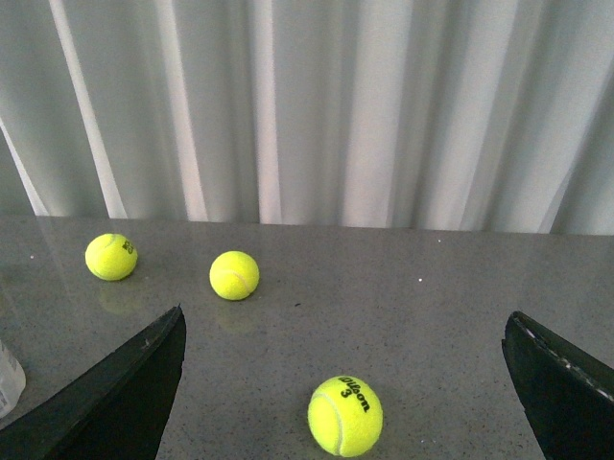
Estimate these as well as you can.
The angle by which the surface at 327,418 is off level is 57 deg.
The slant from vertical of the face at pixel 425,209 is 3 deg.
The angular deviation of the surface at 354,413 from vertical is 62 deg.
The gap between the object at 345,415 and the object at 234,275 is 20.1 cm.
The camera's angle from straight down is 61 deg.
